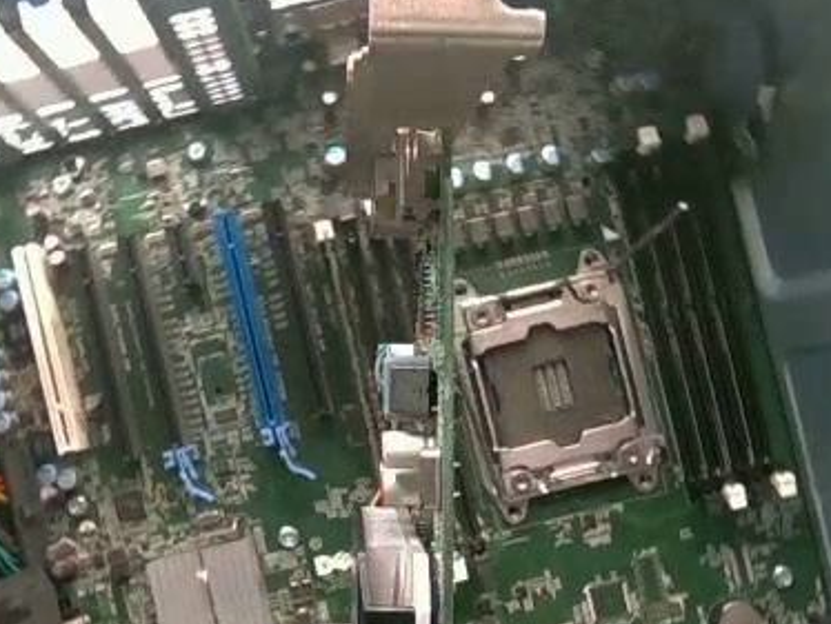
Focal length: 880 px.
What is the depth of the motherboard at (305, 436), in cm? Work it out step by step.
Actual span ≈ 31.0 cm
Endpoints: (16, 506), (757, 328)
Span in pixels = √((757 − 16)² + (506 − 328)²) = 762 px
Depth = focal length × actual span ÷ span in pixels = 880 × 31.0 ÷ 762 = 35.8 cm
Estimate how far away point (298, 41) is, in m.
0.346
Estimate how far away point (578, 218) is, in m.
0.360
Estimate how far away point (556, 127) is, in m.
0.364
